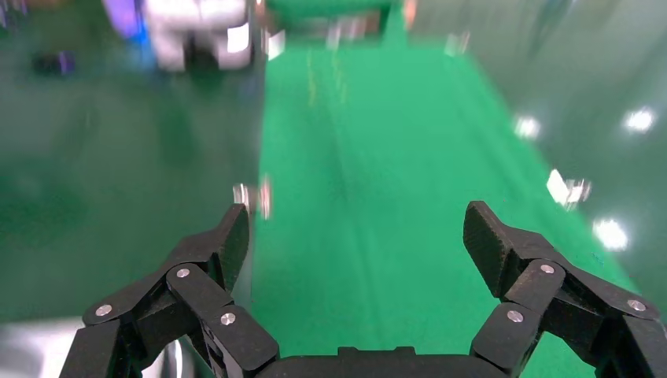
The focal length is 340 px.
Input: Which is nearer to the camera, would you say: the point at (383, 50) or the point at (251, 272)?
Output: the point at (251, 272)
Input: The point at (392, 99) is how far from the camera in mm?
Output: 781 mm
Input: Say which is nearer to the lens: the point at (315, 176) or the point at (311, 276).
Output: the point at (311, 276)
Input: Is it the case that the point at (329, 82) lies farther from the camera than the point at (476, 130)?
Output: yes
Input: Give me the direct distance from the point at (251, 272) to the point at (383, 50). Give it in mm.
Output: 696 mm
